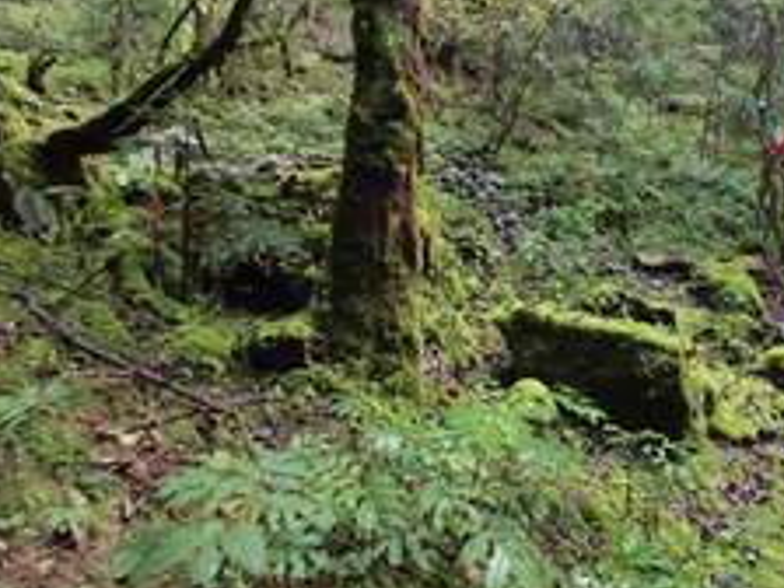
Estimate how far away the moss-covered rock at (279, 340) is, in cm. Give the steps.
Opposite edges: (240, 344), (319, 344)
Physical size ≈ 33.0 cm
Size in pixels = 319 − 240 = 79 px
Focal length ≈ 1020 px
Depth = focal length × physical size ÷ size in pixels = 1020 × 33.0 ÷ 79 = 426.1 cm
